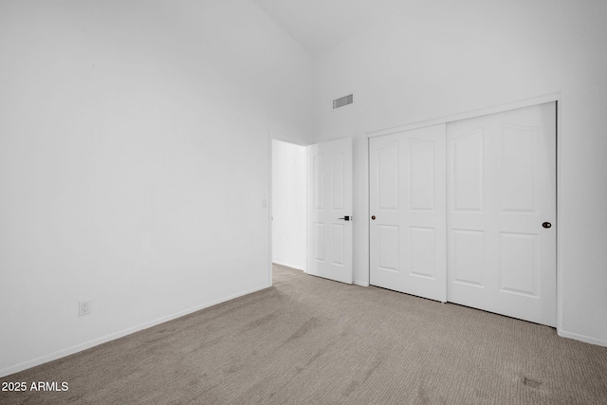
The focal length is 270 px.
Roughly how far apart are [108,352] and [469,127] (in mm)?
4079

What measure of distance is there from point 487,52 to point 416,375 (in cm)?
312

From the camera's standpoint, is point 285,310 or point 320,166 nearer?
point 285,310

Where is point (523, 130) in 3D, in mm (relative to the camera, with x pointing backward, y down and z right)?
(-2662, -714, 2175)

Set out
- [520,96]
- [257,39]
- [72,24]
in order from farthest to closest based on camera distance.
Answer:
[257,39] → [520,96] → [72,24]

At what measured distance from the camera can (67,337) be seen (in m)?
2.17

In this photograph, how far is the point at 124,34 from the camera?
8.20 ft

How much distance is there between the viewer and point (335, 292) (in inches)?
139

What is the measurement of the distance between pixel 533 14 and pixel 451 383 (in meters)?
3.28

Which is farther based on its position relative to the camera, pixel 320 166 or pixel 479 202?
pixel 320 166

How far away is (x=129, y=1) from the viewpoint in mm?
2529

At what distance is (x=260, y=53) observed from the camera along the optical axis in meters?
3.71

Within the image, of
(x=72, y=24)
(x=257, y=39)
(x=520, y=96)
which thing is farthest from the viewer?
(x=257, y=39)

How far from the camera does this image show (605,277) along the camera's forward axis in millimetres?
2193

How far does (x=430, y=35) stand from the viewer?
3209mm

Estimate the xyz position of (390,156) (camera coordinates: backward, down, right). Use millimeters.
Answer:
(-3604, -623, 1164)

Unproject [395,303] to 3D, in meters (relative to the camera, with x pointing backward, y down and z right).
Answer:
(-3.15, 1.18, 1.09)

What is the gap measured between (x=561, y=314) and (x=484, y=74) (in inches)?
94.8

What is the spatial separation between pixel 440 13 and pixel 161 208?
12.5ft

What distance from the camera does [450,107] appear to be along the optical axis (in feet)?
10.1

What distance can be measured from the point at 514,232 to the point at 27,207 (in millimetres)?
4271

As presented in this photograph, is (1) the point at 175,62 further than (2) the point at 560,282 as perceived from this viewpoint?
Yes

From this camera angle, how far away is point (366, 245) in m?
3.83
